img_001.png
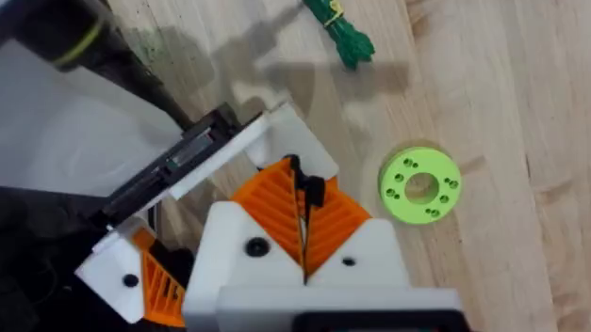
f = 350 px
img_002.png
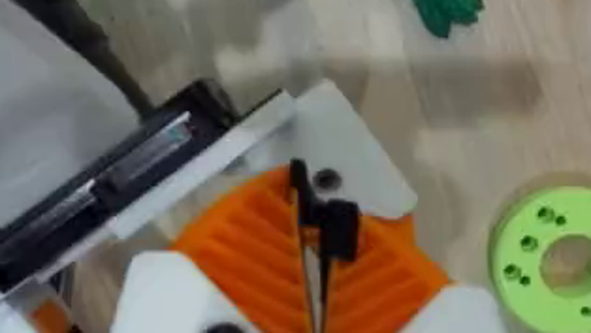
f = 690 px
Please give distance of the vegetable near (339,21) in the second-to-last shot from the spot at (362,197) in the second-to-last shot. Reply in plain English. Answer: A string stretched from the vegetable near (339,21) in the second-to-last shot to the spot at (362,197) in the second-to-last shot would measure 0.195 metres.
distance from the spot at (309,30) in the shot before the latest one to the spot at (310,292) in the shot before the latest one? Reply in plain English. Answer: The spot at (309,30) in the shot before the latest one and the spot at (310,292) in the shot before the latest one sit about 0.302 metres from each other.
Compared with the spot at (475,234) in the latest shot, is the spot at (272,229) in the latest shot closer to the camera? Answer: Yep
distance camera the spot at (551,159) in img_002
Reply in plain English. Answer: Looking through the camera, the spot at (551,159) in img_002 is about 0.399 metres away.
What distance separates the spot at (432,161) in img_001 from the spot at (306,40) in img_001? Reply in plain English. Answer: The estimated distance from the spot at (306,40) in img_001 to the spot at (432,161) in img_001 is 0.185 metres.
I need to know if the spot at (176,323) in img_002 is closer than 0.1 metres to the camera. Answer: Nope
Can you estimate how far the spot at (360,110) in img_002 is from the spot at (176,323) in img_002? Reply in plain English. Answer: The estimated distance from the spot at (360,110) in img_002 to the spot at (176,323) in img_002 is 0.271 metres.
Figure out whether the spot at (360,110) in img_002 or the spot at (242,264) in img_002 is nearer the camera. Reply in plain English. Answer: In the comparison between the spot at (242,264) in img_002 and the spot at (360,110) in img_002, the closer to the camera is the spot at (242,264) in img_002.
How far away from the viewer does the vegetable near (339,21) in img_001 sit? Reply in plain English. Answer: The distance between the lens and the vegetable near (339,21) in img_001 is 0.332 metres.
